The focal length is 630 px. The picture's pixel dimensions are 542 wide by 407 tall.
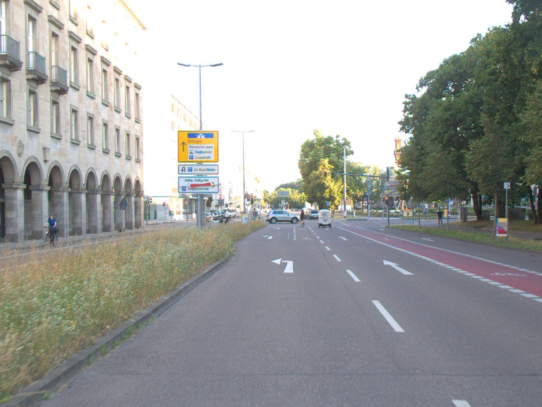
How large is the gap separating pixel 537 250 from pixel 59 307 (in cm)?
2179

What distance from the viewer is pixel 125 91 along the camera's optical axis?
6009cm

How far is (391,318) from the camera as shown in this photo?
885 centimetres

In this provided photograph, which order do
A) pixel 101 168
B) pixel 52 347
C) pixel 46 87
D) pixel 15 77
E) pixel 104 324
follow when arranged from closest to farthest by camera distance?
pixel 52 347 < pixel 104 324 < pixel 15 77 < pixel 46 87 < pixel 101 168

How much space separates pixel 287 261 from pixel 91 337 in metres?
12.4

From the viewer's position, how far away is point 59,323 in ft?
19.6

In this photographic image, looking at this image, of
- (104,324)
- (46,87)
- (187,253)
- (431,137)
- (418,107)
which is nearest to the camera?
(104,324)

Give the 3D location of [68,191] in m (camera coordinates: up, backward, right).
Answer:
(0.78, -44.82, -14.14)

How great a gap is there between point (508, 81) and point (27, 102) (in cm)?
2789

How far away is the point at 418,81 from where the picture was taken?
183 ft

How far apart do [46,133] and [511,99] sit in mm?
28887

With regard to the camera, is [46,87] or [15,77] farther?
[46,87]

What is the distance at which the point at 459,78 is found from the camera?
52.5 metres

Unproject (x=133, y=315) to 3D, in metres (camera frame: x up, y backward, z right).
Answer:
(-1.38, -8.17, -1.76)

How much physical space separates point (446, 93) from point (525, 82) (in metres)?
20.9

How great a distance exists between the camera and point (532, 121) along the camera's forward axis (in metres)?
25.3

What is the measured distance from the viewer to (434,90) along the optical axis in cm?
5310

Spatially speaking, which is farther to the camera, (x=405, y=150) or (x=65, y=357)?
(x=405, y=150)

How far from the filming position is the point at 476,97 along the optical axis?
43255 millimetres

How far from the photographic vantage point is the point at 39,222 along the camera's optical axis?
40.5 m

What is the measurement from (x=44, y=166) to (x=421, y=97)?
34.1m

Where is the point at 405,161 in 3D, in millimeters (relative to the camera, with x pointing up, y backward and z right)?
(3626, -55494, 12119)

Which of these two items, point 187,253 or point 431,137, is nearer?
point 187,253
